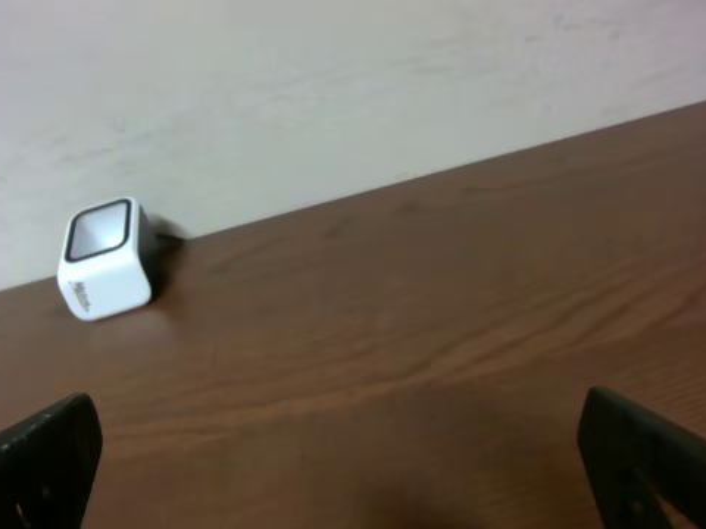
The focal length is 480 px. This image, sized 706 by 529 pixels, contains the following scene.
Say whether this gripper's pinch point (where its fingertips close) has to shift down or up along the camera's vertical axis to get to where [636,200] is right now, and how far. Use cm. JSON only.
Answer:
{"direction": "up", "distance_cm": 9.3}

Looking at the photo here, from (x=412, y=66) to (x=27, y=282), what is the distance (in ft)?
1.870

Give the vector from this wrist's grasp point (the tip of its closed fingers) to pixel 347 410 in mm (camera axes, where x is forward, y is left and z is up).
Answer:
(221, -1, -62)

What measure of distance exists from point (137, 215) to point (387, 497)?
40.2cm

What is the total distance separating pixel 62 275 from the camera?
46.5 cm

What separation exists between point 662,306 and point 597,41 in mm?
355

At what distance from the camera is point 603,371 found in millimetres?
294

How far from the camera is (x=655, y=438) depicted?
76 mm

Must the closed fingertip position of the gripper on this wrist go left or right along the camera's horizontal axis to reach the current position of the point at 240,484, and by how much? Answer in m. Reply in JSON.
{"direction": "left", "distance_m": 0.064}

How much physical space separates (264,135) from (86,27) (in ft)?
0.693

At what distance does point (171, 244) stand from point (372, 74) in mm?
328

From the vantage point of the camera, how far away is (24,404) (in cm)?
40.4

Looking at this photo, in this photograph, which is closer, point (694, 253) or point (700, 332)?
point (700, 332)

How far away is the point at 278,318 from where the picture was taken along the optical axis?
42.2 centimetres

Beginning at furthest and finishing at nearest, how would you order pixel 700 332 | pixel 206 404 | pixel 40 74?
pixel 40 74
pixel 206 404
pixel 700 332

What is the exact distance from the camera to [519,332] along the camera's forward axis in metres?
0.338

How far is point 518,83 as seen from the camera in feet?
1.814

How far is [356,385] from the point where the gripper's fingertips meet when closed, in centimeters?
24.2

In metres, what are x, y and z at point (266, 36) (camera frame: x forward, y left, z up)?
(0.500, 0.092, 0.243)

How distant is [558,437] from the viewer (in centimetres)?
26.5

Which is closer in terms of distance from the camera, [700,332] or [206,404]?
[700,332]

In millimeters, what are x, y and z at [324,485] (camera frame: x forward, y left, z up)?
(273, 17, -127)

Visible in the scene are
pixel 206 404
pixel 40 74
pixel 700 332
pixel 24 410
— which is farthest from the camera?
pixel 40 74

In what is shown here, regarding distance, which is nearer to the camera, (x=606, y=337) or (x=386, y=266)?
(x=606, y=337)

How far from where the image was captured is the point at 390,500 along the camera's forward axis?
0.841 feet

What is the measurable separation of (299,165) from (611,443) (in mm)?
523

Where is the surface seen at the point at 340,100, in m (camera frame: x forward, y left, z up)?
(0.541, 0.015, 0.187)
